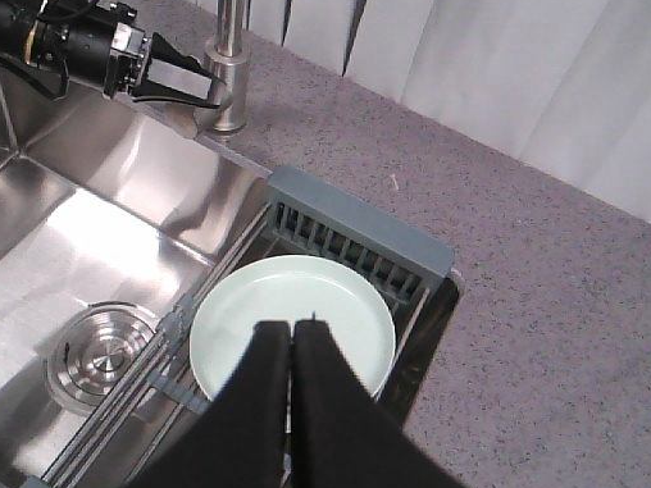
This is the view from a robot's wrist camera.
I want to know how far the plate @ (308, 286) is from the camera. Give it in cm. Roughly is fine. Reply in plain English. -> From the lens, the plate @ (308, 286) is about 61 cm away.
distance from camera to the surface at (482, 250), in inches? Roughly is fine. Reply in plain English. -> The surface at (482, 250) appears at a camera distance of 24 in.
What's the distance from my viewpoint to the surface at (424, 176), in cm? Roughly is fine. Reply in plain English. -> Looking through the camera, the surface at (424, 176) is about 65 cm away.
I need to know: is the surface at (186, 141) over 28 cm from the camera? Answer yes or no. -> Yes
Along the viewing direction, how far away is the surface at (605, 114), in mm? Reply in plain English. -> The surface at (605, 114) sits 609 mm from the camera.
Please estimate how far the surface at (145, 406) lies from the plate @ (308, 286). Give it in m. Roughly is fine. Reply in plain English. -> A straight line from the surface at (145, 406) to the plate @ (308, 286) would be 0.18 m long.
